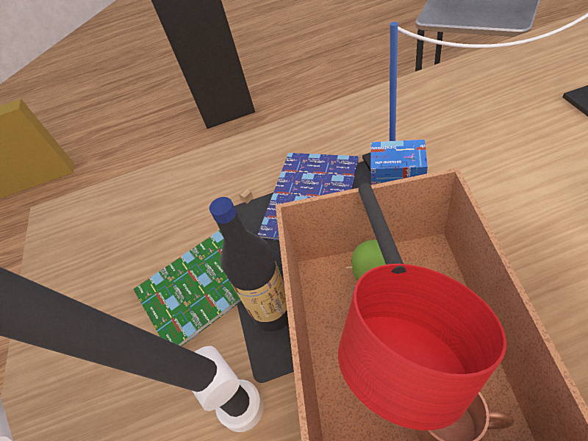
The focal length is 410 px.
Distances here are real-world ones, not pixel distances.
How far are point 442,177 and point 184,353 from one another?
0.465 meters

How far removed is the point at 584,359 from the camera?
60.2cm

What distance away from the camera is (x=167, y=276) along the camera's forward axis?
815mm

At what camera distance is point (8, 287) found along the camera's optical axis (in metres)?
0.268

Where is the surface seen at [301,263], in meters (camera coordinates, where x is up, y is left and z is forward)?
(-0.084, -0.015, 0.789)

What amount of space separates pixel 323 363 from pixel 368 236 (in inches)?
9.48

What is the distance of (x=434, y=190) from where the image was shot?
0.674 m

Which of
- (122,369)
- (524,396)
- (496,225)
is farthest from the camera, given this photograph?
(496,225)

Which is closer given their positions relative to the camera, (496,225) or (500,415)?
(500,415)

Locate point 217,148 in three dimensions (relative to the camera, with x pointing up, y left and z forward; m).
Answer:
(0.189, 0.199, 1.061)

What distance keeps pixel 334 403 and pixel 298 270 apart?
0.804ft

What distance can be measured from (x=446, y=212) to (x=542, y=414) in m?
0.338

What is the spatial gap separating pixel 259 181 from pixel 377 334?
0.520m

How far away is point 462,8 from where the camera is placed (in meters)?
1.699

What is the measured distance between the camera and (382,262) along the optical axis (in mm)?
622

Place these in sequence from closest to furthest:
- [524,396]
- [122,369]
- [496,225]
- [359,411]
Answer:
[122,369] < [524,396] < [359,411] < [496,225]

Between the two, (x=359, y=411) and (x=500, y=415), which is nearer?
(x=500, y=415)

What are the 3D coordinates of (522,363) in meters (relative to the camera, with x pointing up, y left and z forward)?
(-0.189, -0.302, 0.538)

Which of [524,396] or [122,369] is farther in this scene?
[524,396]

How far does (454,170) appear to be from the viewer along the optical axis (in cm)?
64.6

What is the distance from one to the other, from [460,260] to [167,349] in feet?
1.686

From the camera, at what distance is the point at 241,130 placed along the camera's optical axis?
2207mm

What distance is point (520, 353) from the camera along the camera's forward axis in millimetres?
537
